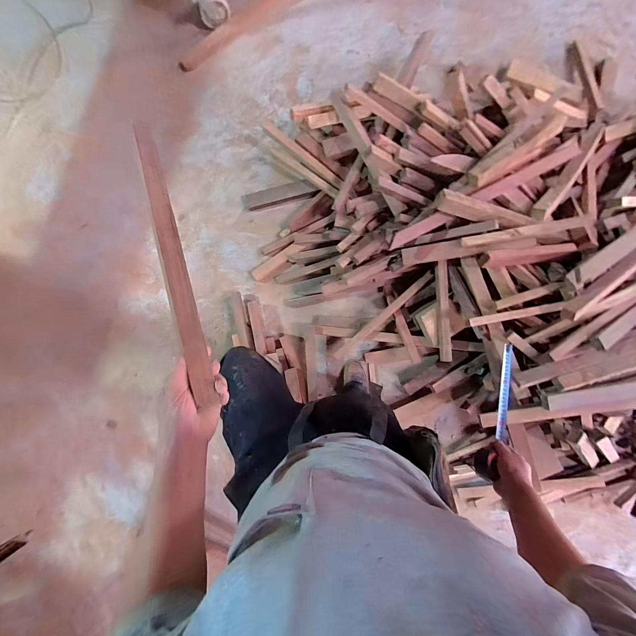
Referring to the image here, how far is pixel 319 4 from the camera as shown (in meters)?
1.33

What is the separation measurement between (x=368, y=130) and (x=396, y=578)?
4.410ft

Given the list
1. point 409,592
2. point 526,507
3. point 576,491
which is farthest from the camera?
point 576,491

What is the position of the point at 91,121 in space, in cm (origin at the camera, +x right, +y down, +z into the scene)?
(-101.4, -87.7, 132.5)

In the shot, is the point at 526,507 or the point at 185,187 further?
the point at 185,187

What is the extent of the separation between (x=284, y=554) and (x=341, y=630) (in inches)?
2.45

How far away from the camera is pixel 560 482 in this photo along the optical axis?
1.26 metres

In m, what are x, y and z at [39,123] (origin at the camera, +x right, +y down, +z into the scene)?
(-1.288, -0.898, 1.369)

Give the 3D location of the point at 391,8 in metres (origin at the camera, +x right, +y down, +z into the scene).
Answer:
(0.325, -1.362, 1.309)

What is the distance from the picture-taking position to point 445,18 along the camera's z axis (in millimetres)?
1239

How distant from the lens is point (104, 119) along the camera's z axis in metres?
1.32

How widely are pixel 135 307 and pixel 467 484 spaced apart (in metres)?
1.77

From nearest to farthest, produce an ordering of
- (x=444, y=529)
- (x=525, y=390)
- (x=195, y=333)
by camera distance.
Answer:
(x=444, y=529) < (x=195, y=333) < (x=525, y=390)

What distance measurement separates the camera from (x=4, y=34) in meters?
1.38

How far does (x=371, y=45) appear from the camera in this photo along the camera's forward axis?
130.0cm

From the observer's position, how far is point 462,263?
107.8 centimetres

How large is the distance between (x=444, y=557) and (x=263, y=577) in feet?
0.45

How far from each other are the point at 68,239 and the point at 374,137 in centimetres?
149.0

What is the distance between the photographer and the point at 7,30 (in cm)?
138.6

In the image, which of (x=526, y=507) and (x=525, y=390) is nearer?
(x=526, y=507)

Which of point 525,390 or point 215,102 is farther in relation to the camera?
point 215,102

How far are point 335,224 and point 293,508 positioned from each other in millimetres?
1163

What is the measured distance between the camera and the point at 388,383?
1292 mm
